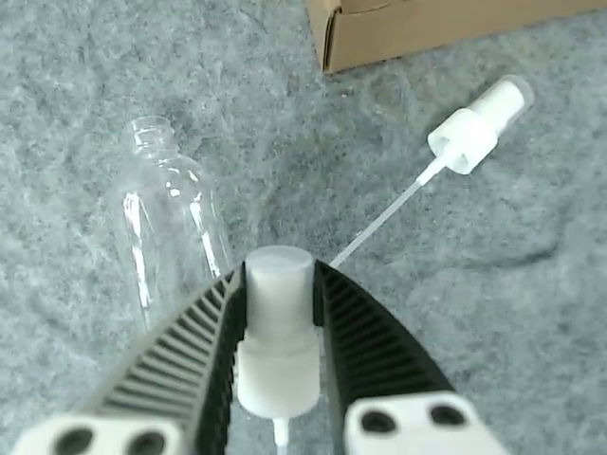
* **nearer of pixel x=382, y=289 and pixel x=276, y=376:** pixel x=276, y=376
* **straight-line distance the open bottle at x=171, y=214 to pixel x=276, y=376 (centimeters):** 9.1
* **depth to the open bottle at x=171, y=214 (centimeters):** 18.4
